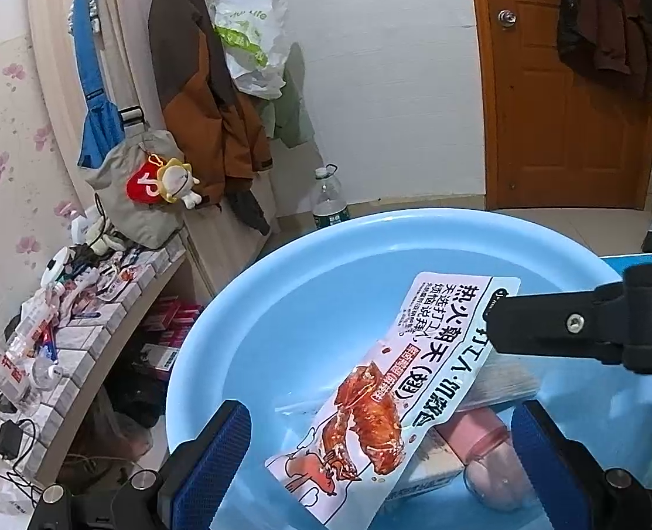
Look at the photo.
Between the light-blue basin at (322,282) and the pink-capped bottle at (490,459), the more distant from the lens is the light-blue basin.
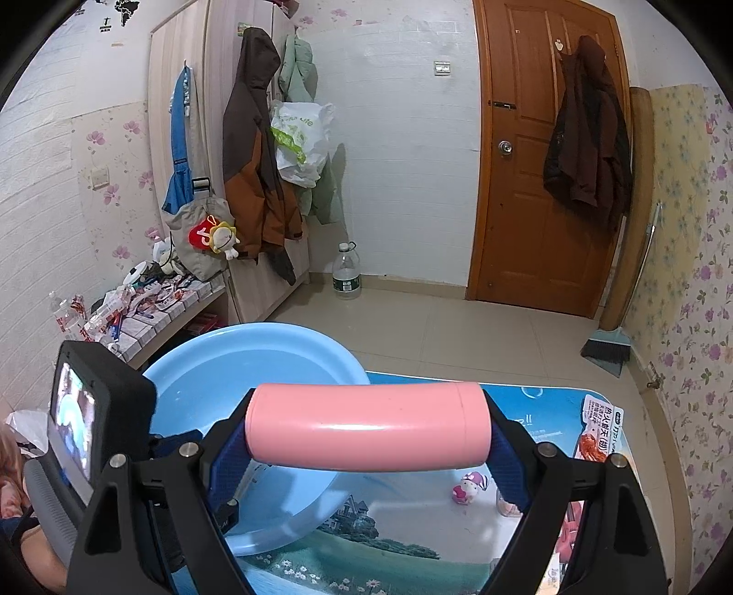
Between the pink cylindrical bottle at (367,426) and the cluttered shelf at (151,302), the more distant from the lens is the cluttered shelf.
